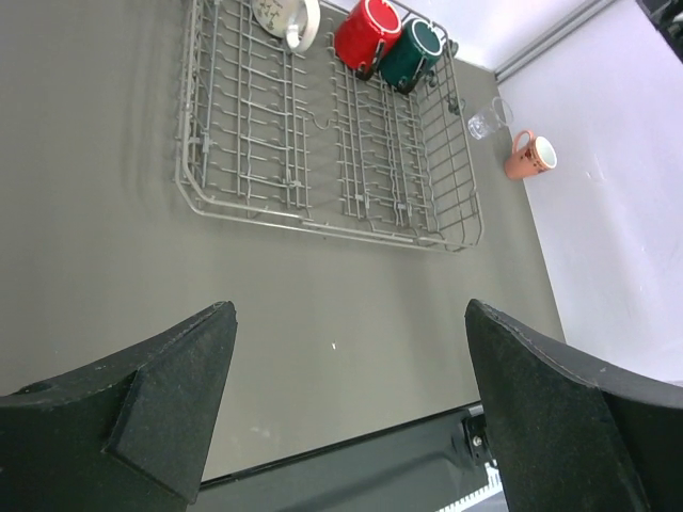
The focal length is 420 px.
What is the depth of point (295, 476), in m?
0.478
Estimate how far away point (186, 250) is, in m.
0.483
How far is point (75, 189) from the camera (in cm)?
43.6
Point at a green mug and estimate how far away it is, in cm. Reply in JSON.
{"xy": [416, 52], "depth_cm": 69.2}
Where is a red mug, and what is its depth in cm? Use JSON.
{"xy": [370, 29], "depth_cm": 64.5}
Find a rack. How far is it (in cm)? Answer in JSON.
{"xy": [295, 144], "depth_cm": 60.4}
